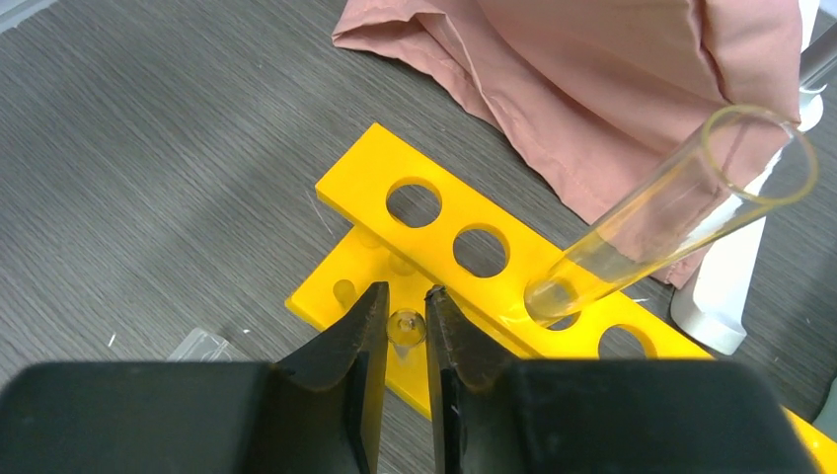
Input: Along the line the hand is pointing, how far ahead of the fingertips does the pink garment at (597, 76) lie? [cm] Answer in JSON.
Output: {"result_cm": 14.2}
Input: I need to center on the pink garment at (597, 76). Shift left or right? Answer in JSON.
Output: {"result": "right"}
